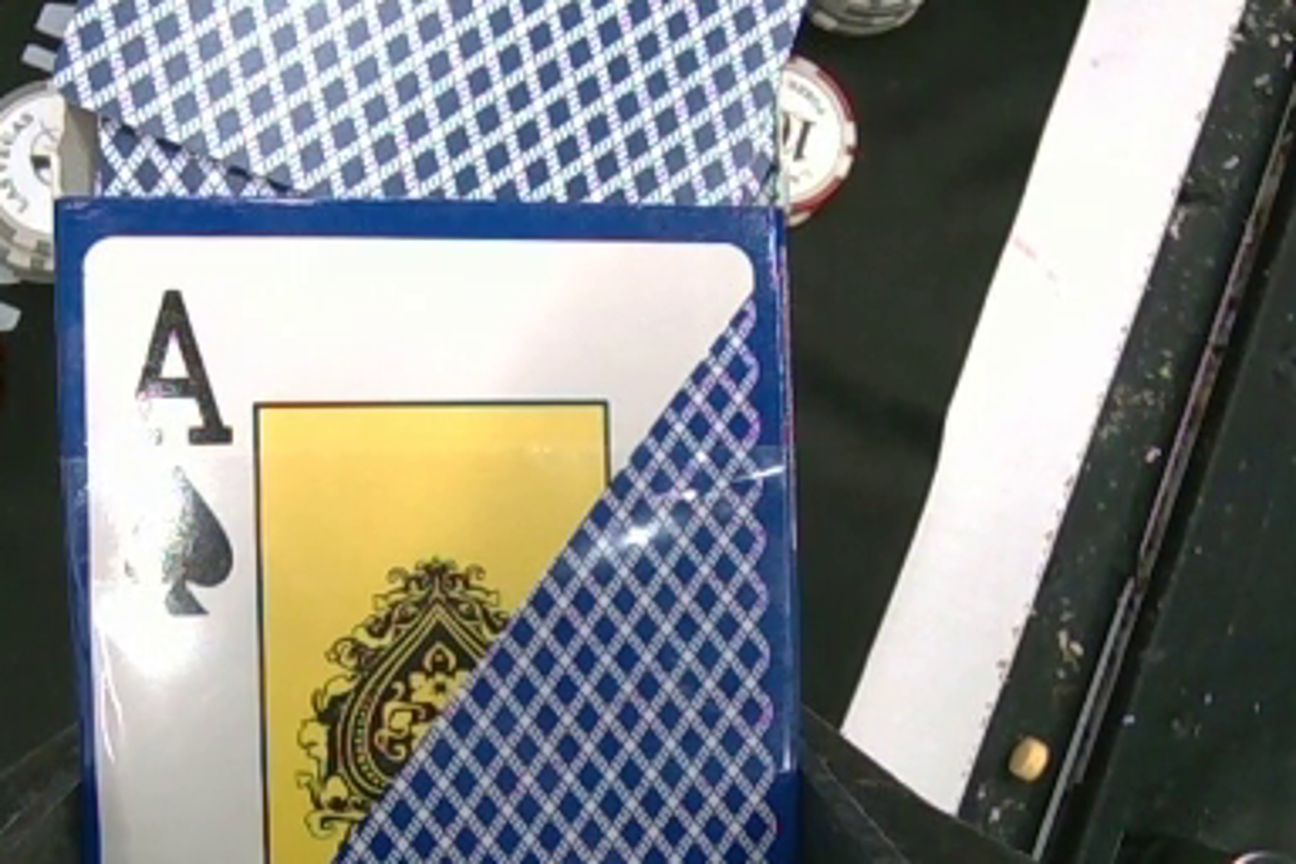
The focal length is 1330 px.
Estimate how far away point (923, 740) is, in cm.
32.2
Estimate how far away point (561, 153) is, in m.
0.115
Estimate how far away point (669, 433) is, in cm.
11.4
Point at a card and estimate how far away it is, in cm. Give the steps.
Location: (366, 426)
Edge pixels: (90, 714), (778, 683)
Size in pixels = sqrt((778 - 90)^2 + (714 - 683)^2) = 689 px
Real size: about 5.8 cm
Distance = focal length * real size / size in pixels = 1330 * 5.8 / 689 = 11.2 cm
